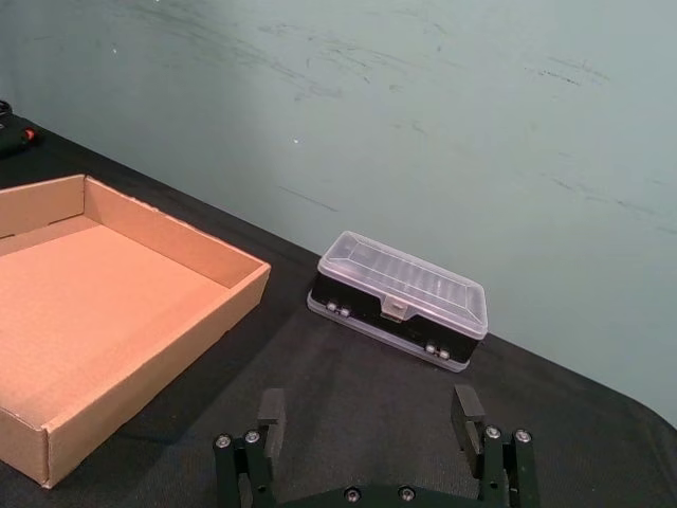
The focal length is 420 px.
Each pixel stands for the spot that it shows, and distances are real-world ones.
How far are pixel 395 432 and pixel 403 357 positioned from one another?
8.5 centimetres

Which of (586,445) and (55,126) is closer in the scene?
(586,445)

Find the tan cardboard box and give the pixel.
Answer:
(160,339)

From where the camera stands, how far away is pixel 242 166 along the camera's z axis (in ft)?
2.55

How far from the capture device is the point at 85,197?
0.39 m

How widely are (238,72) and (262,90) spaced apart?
5.4 centimetres

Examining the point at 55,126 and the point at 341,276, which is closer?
the point at 341,276

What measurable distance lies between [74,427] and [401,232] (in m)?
0.59

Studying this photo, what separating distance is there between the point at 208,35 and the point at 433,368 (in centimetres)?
66.4

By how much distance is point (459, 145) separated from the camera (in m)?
0.64

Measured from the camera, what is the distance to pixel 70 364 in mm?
249

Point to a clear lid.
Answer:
[402,300]

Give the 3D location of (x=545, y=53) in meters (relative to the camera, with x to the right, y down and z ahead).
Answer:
(0.280, -0.272, 0.557)

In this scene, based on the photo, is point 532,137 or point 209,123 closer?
point 532,137

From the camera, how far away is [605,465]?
1.080 feet

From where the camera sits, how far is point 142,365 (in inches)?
8.61

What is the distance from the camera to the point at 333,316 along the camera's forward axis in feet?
1.21

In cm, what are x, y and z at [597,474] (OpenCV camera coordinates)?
(20.0, 16.9, 31.8)

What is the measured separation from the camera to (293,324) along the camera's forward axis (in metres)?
0.35
